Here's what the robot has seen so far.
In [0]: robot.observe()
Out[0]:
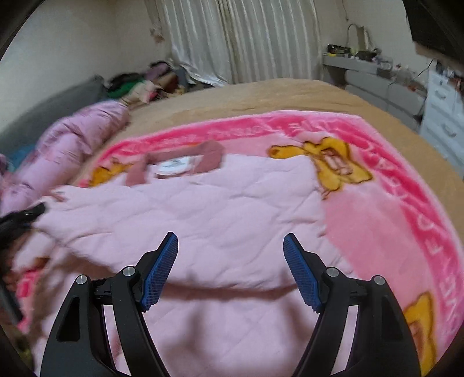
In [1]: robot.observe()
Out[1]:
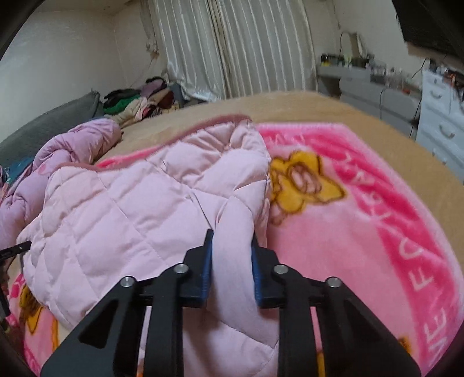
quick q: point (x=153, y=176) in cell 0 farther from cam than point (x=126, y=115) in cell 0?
no
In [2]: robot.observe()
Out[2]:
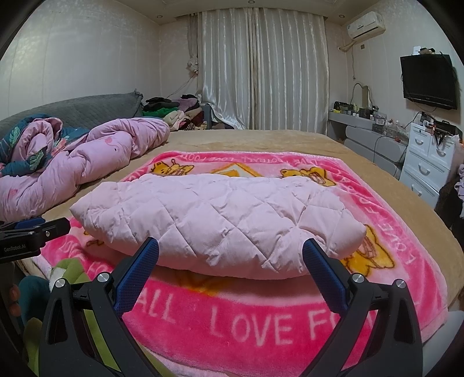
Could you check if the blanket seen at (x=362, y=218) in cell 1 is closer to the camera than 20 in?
yes
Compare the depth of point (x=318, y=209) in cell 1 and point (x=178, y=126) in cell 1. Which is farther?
point (x=178, y=126) in cell 1
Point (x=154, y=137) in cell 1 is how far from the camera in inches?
about 33.9 in
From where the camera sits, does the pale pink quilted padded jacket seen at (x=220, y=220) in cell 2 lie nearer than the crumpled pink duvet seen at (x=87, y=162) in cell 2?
yes
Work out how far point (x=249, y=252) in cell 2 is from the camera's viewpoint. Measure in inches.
about 9.5 in
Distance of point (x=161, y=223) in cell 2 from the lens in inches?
about 10.7 in
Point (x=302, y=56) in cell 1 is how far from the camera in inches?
about 72.5 in
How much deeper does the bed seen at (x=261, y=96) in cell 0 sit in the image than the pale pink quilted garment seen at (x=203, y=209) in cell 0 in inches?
about 24.5 in
